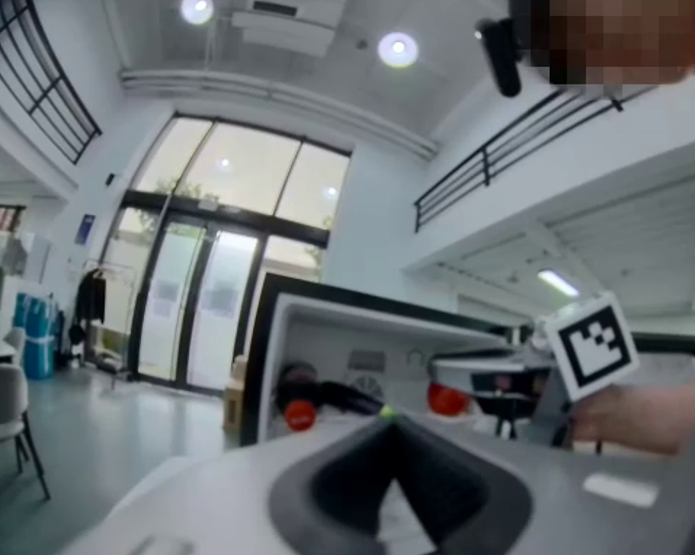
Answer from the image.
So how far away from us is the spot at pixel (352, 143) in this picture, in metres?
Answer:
3.721 m
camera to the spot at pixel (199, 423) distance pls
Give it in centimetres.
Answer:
188.7 cm
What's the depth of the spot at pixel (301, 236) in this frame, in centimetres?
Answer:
338.8 cm
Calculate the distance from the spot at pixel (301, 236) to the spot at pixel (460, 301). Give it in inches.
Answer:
115.5 in
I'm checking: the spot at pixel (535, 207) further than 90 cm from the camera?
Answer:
yep
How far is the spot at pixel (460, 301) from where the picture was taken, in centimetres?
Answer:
361.5 cm
